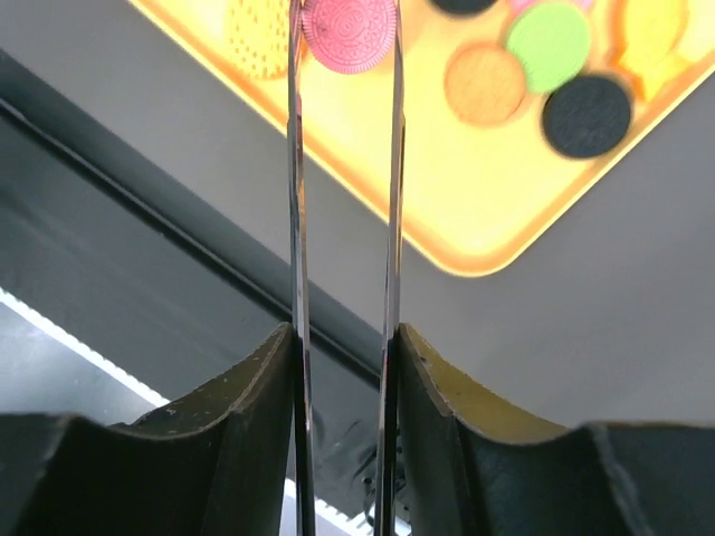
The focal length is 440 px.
**Would tapping the round orange cookie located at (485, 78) from the left move it closer to the middle of the image?**
no

**If I flick the tray located at (485, 189) sideways toward whichever left-or-right border of the image is farthest, does it go right or left?**
left

**With the picture turned half a revolution, where would the gripper lie relative to the round orange cookie, right or left?**
right

**If we cropped this photo down to only its left half, would the part of the tray located at (485, 189) still be in it?**
no

